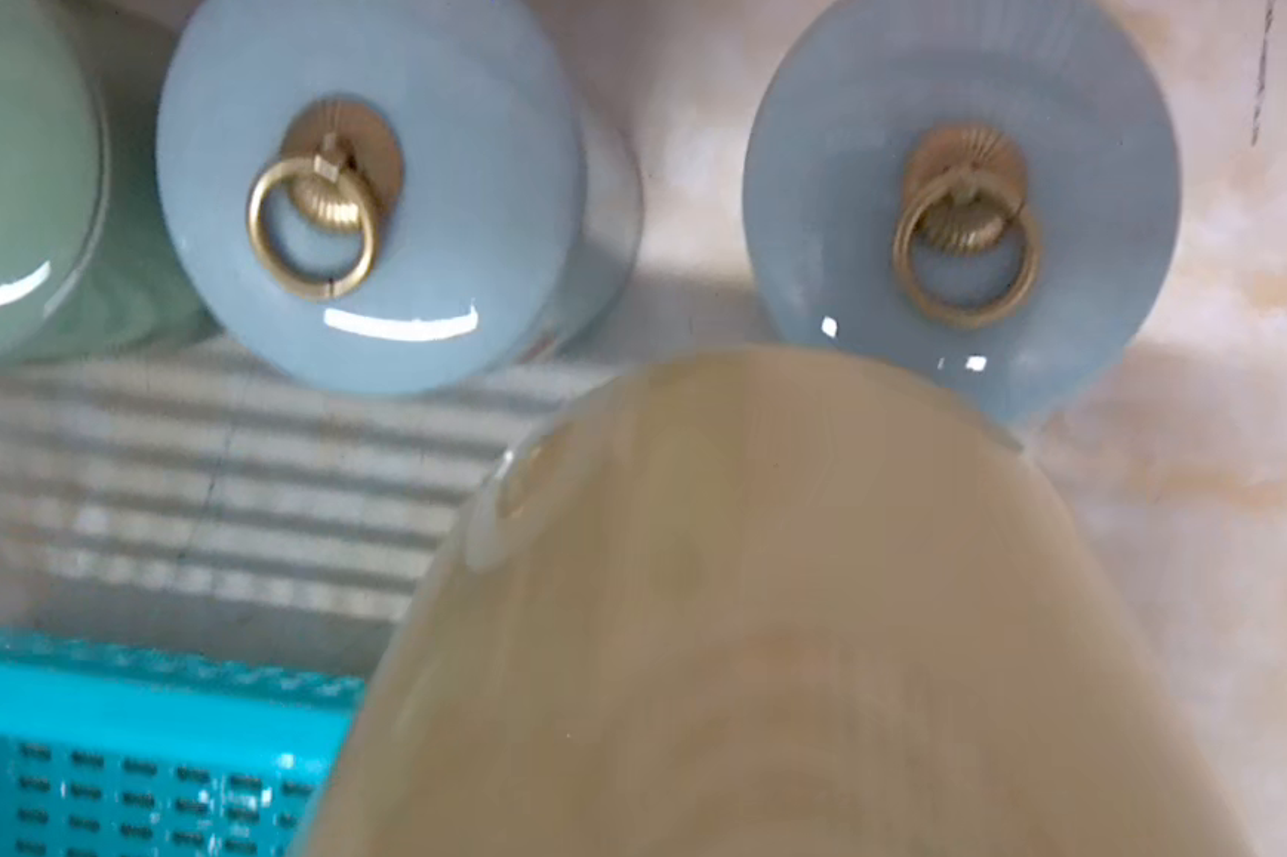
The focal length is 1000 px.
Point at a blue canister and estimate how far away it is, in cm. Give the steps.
Pixel: (966, 141)
Edge pixels: (765, 100), (1173, 252)
Span in the image = sqrt((1173 - 765)^2 + (252 - 100)^2) = 435 px
Real span: about 7.9 cm
Distance = focal length * real span / span in the image = 1000 * 7.9 / 435 = 18.2 cm
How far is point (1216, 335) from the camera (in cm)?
27.1
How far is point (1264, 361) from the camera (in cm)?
27.1
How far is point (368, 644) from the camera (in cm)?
28.3
